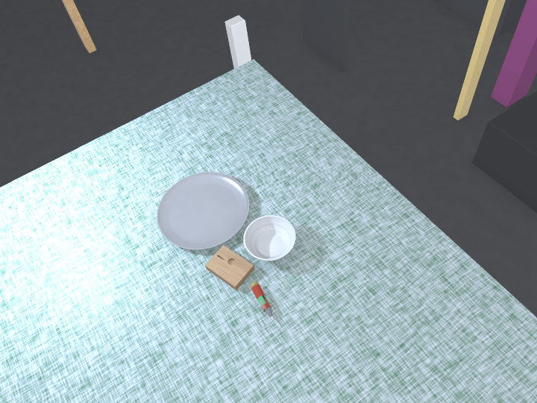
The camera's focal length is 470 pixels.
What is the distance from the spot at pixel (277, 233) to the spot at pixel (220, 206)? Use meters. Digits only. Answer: 0.155
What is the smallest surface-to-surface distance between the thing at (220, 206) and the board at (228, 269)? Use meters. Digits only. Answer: 0.005
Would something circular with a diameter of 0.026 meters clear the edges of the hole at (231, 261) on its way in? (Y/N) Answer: N
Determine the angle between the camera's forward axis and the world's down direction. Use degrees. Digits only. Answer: 36
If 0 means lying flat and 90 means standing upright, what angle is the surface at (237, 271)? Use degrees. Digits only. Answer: 0
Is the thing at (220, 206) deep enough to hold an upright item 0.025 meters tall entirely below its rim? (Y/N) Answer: N
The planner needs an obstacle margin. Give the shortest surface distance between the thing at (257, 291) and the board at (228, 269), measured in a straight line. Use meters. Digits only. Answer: 0.020
